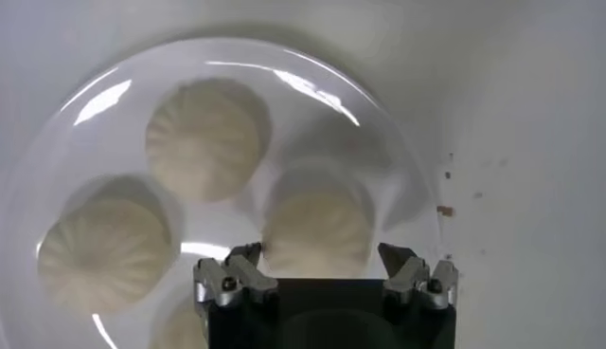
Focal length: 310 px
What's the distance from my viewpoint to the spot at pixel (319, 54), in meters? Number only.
0.251
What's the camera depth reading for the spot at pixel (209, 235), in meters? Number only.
0.242
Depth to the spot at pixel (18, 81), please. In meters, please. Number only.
0.237
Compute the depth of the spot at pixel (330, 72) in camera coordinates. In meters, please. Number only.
0.231
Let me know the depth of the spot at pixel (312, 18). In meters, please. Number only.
0.251
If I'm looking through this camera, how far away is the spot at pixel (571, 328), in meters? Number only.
0.264
